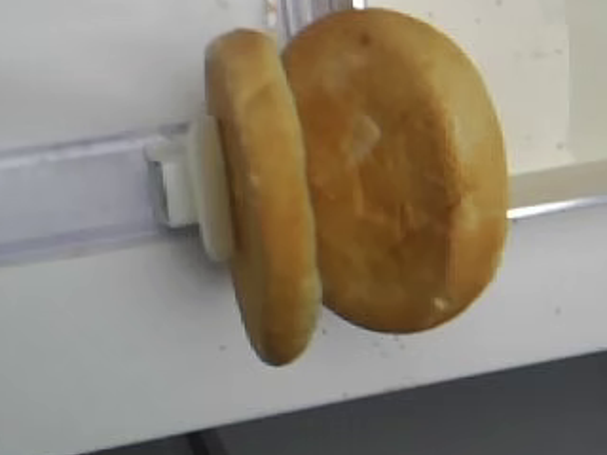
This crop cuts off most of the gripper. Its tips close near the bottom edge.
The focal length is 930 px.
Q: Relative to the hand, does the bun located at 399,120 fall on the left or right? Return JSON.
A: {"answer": "right"}
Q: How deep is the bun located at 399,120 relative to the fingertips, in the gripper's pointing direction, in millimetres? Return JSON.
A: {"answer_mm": 129}
